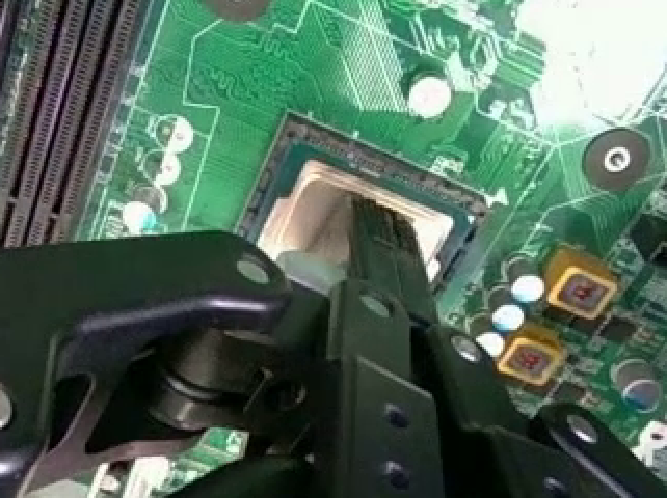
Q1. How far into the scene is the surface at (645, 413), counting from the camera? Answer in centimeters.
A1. 18.3 centimeters

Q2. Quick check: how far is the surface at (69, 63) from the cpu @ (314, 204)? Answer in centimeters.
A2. 5.0 centimeters

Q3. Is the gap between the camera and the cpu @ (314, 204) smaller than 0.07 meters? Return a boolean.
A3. false

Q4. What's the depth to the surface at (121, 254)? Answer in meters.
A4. 0.101 meters

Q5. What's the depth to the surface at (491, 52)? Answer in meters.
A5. 0.146 meters

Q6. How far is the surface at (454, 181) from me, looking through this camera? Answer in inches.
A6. 6.2 inches

